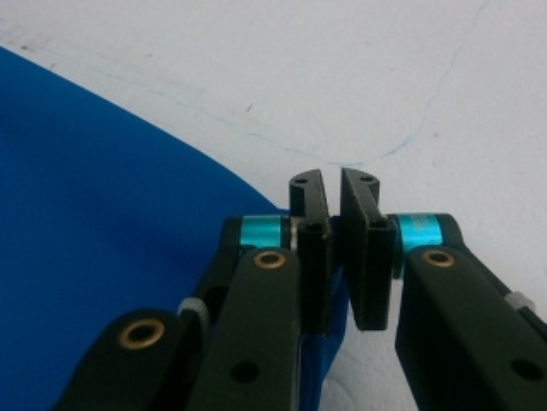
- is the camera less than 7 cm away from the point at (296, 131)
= No.
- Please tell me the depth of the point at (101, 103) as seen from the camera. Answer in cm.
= 18.3
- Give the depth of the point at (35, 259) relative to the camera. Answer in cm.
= 13.6
